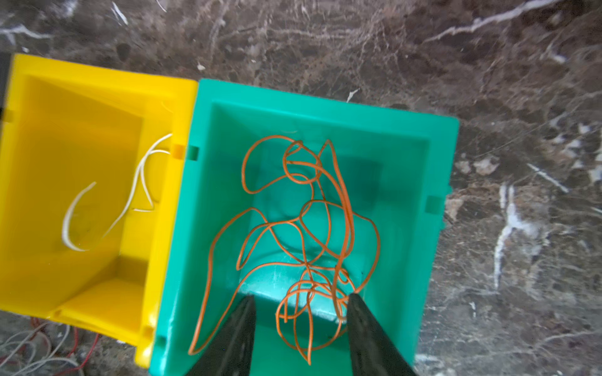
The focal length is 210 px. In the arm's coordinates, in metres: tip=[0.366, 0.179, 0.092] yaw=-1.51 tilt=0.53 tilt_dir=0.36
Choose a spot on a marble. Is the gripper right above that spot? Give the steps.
Marble: at (513, 75)
Going straight down, the gripper lands at: (316, 259)
Offset right in the image ≈ 0.141 m
Offset up in the image ≈ 0.130 m
Image right, in the arm's axes = (cos(yaw), sin(yaw)) = (cos(-1.51), sin(-1.51)) = (0.061, -0.998)
Image up, in the arm's axes = (-sin(yaw), cos(yaw)) = (0.998, 0.061)
Move = offset right * image right + offset up * image up = 0.141 * (0.061, -0.998) + 0.130 * (0.998, 0.061) = (0.138, -0.133) m
New position = tip + move = (0.366, 0.179) + (0.138, -0.133) = (0.504, 0.046) m
Length of the move = sqrt(0.138^2 + (-0.133)^2) = 0.192 m
Lined up (within 0.02 m)? 0.192 >= 0.02, so no
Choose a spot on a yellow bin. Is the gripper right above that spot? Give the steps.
Yellow bin: at (84, 118)
Going straight down, the gripper lands at: (316, 259)
Offset right in the image ≈ -0.164 m
Offset up in the image ≈ 0.098 m
Image right, in the arm's axes = (cos(yaw), sin(yaw)) = (cos(-1.51), sin(-1.51)) = (0.061, -0.998)
Image up, in the arm's axes = (-sin(yaw), cos(yaw)) = (0.998, 0.061)
Move = offset right * image right + offset up * image up = -0.164 * (0.061, -0.998) + 0.098 * (0.998, 0.061) = (0.088, 0.170) m
New position = tip + move = (0.366, 0.179) + (0.088, 0.170) = (0.454, 0.349) m
Length of the move = sqrt(0.088^2 + 0.170^2) = 0.191 m
Lined up (within 0.02 m)? 0.191 >= 0.02, so no
